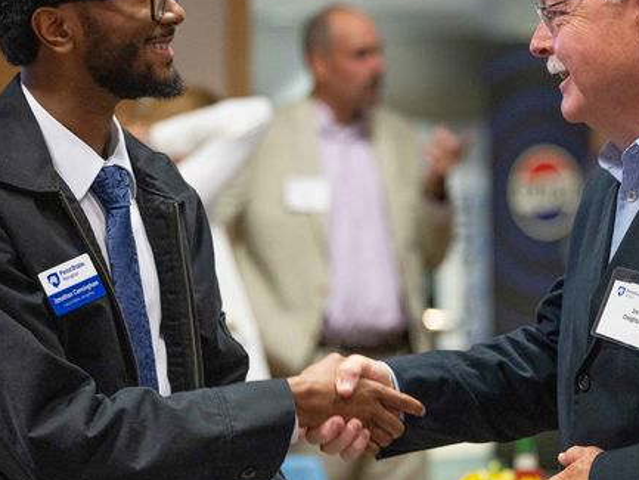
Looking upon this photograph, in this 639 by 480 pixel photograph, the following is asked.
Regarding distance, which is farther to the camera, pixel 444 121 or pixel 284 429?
pixel 444 121

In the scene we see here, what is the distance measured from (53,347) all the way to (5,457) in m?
0.13

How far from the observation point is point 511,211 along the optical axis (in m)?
8.70

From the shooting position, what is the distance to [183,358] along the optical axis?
2059 mm

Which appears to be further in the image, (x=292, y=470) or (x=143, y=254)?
(x=292, y=470)

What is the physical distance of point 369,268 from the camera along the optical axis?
5521 millimetres

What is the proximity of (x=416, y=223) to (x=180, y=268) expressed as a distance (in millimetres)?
3570

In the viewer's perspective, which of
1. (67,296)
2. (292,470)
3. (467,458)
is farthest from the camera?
(467,458)

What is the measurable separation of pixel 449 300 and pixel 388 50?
151cm

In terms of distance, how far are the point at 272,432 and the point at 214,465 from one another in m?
0.09

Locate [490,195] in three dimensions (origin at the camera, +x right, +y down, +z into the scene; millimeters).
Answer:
(905, -234, 8786)

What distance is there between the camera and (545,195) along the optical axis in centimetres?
867

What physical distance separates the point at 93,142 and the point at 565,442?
27.6 inches

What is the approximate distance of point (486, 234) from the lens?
8.79m

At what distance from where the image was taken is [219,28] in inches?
250

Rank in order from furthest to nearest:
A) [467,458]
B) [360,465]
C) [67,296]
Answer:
1. [467,458]
2. [360,465]
3. [67,296]

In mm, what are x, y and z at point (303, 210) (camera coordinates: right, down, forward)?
(-53, -97, 5468)

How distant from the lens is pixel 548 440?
21.1ft

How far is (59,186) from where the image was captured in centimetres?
194

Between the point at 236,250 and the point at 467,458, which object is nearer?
the point at 236,250

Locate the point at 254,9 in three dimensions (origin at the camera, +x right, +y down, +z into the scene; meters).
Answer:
(-0.37, -1.30, 9.42)

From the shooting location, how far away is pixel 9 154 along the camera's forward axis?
1938mm

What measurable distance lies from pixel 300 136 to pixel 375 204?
13.5 inches
